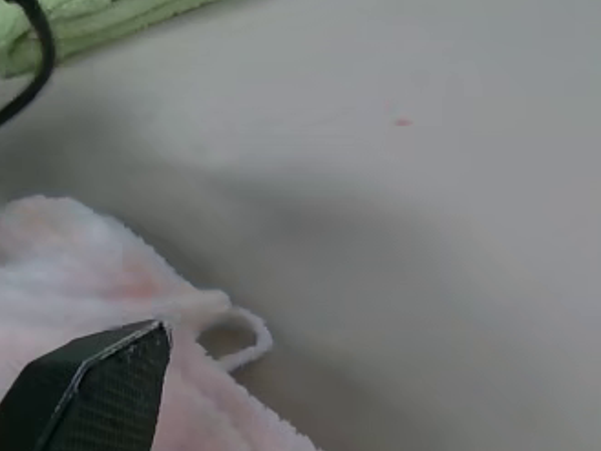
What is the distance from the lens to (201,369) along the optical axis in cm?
18.8

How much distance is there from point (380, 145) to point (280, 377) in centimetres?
13.8

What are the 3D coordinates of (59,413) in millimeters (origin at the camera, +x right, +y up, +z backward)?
(-23, -18, -70)

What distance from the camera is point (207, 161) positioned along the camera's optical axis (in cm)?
32.7

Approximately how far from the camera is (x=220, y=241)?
0.281 metres

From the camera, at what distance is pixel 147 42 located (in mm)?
437

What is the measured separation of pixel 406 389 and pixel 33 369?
0.500 ft

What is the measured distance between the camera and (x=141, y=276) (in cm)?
21.6

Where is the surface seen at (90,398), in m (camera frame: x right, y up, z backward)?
(-0.022, -0.018, -0.076)

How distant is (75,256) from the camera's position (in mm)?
214

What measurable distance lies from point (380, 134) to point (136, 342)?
251 mm

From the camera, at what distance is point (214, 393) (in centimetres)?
18.3

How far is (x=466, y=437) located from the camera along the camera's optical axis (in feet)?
0.645

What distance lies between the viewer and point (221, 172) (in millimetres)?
319

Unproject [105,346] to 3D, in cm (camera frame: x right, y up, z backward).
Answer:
(-2.3, -1.5, -8.7)
